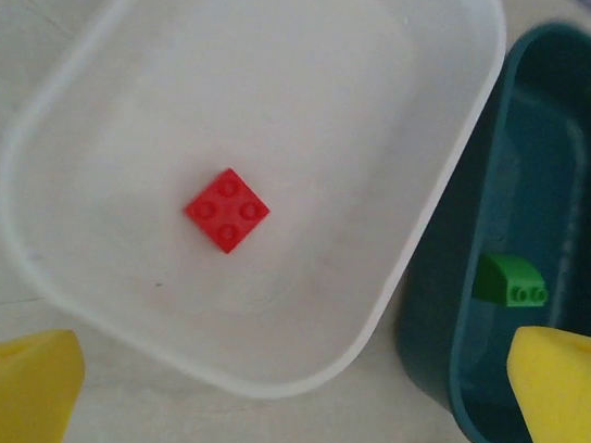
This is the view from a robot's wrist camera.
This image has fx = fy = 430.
Prompt: From the tips of the fingers, how far is it to the single red brick? Roughly is fine. Tell me briefly.
Response: The Euclidean distance from the gripper fingertips to the single red brick is 5 inches.

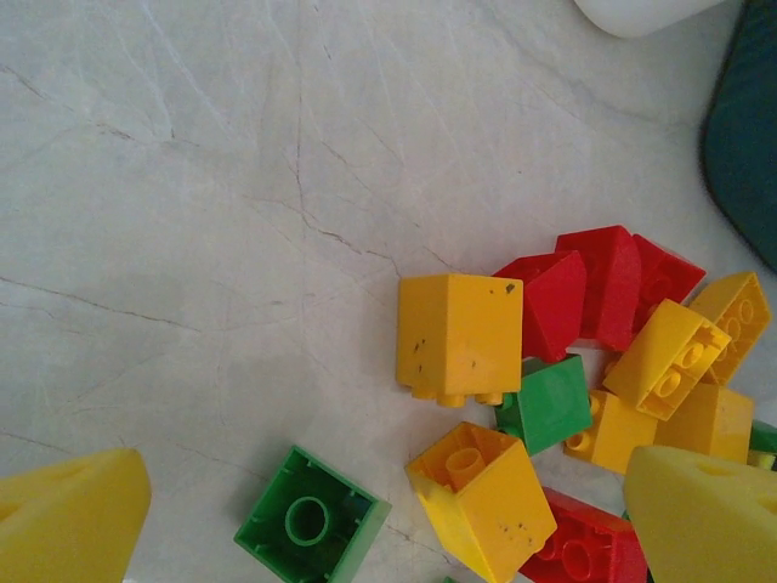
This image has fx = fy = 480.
Prompt: From the tips of the fingers, how far is it to the yellow brick at (485, 498)? Roughly is fine. Tell me briefly.
Response: The Euclidean distance from the gripper fingertips to the yellow brick at (485, 498) is 3 inches.

